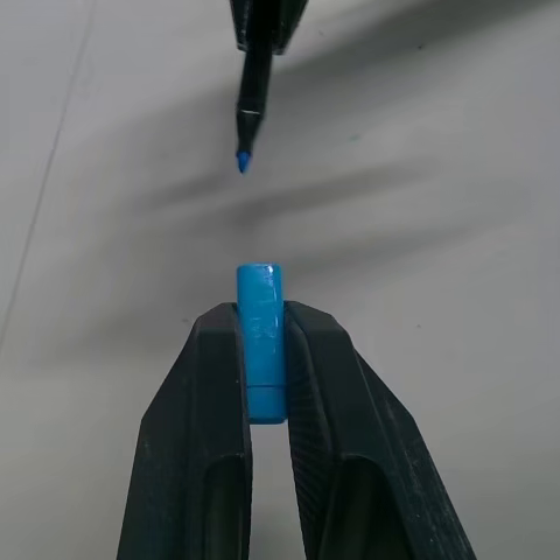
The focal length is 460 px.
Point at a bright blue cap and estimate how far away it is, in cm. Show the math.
Pixel: (258, 279)
Edges: (258, 263), (266, 423)
Apparent size = √((266 − 258)² + (423 − 263)²) = 160 px
Physical size ≈ 3.3 cm
Depth = focal length × physical size ÷ apparent size = 460 × 3.3 ÷ 160 = 9.5 cm
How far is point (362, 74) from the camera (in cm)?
23.7
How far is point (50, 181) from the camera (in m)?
0.308
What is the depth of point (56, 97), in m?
0.371
